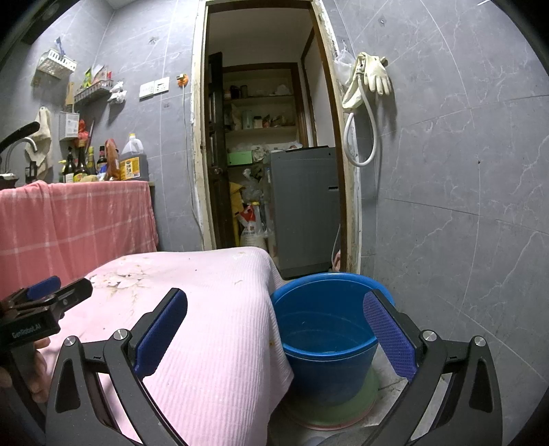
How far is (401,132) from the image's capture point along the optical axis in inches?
25.90

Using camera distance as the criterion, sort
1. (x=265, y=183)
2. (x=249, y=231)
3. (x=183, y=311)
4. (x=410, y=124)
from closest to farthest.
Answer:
(x=183, y=311) < (x=410, y=124) < (x=265, y=183) < (x=249, y=231)

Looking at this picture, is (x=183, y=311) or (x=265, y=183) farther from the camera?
(x=265, y=183)

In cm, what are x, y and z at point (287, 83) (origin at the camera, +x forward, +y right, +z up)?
(198.0, 17.7, 163.7)

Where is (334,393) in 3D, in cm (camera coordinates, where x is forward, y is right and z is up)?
(32.4, 13.0, -34.1)

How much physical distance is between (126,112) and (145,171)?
0.380m

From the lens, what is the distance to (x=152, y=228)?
82.3 cm

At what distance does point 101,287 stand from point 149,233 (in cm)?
52.8

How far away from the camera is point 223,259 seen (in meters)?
0.465

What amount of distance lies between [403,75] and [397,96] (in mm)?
101

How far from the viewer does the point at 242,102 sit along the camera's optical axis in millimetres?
2007

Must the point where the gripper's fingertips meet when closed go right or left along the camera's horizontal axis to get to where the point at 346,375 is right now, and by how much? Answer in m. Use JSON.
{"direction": "right", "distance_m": 0.134}

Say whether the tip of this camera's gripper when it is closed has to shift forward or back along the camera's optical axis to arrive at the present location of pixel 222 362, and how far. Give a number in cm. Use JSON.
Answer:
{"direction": "forward", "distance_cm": 5.1}

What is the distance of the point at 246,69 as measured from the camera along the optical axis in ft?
6.158

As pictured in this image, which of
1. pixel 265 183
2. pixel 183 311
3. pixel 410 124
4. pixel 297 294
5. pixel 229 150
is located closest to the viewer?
pixel 183 311

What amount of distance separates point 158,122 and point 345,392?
1.214 metres

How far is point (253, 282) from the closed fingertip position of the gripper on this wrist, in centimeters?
21.0

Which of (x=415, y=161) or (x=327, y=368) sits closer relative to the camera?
(x=327, y=368)

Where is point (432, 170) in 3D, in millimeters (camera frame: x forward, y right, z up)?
(537, 538, 195)

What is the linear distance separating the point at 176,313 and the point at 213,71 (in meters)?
2.123

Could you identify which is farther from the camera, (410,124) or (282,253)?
(282,253)

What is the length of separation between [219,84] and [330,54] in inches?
44.83

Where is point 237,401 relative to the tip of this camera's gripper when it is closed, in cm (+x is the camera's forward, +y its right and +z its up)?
(1.5, -3.2, -12.2)

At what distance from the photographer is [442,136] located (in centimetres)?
45.2

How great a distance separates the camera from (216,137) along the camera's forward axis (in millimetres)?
1633

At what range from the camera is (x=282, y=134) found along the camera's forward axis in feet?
6.924

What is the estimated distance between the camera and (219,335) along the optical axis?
0.216m
